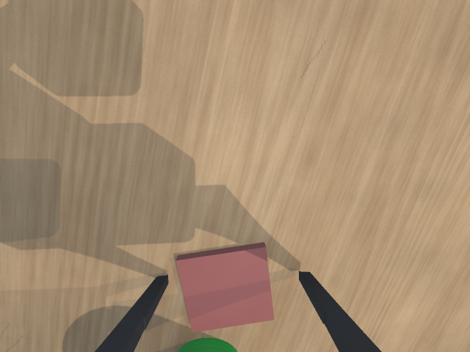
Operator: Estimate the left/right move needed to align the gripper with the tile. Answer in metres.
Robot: 0.005 m to the left
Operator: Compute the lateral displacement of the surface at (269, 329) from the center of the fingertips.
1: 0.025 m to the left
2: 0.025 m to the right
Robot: 2
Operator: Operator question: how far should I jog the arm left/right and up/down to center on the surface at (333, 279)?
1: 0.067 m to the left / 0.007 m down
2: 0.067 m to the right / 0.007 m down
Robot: 2
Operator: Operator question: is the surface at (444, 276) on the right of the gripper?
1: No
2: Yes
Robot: 2
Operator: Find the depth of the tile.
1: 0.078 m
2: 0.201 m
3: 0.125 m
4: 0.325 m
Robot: 3
